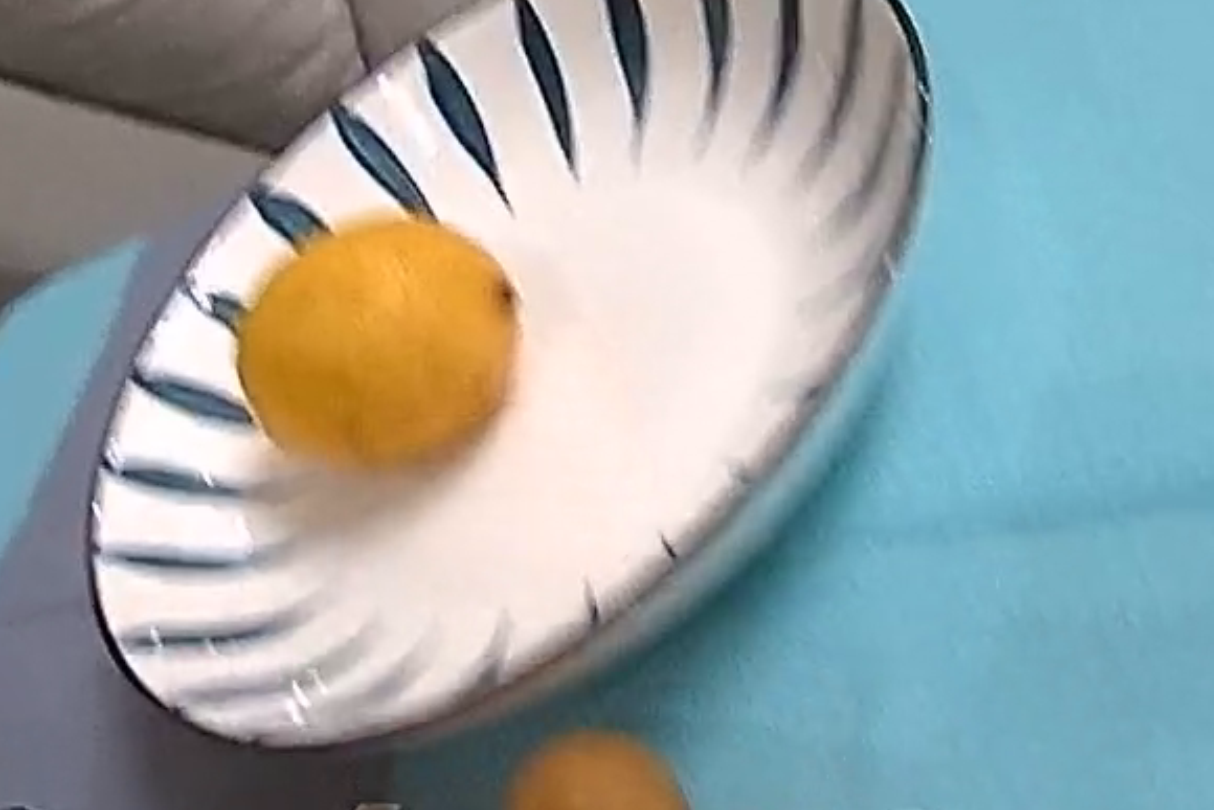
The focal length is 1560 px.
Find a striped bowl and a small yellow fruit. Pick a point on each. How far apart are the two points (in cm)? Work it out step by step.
Striped bowl: pixel (681, 135), depth ≈ 30.5 cm
Small yellow fruit: pixel (377, 342), depth ≈ 26.3 cm
Gap across the image ≈ 6.9 cm
Depth gap = 30.5 − 26.3 = 4.2 cm
Straight-line distance = √(gap across the image² + depth gap²) = √(6.9² + 4.2²) = 8.1 cm
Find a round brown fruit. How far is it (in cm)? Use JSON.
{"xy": [599, 804], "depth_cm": 20.6}
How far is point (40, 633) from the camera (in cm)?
34.8
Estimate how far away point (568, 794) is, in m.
0.207
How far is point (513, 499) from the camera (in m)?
0.274
